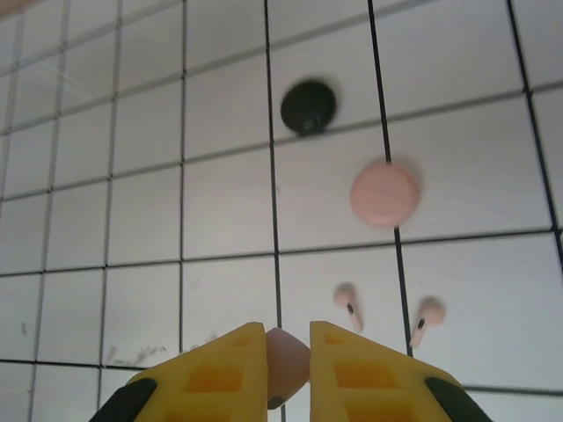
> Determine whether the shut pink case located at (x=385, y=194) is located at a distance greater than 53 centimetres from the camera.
no
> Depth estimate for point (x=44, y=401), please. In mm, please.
around 372 millimetres
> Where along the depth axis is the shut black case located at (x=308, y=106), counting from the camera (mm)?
around 289 millimetres
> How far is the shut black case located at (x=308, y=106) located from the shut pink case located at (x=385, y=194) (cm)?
around 9.9 centimetres
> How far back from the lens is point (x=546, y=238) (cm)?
around 22.7 centimetres
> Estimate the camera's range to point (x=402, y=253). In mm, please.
around 260 millimetres
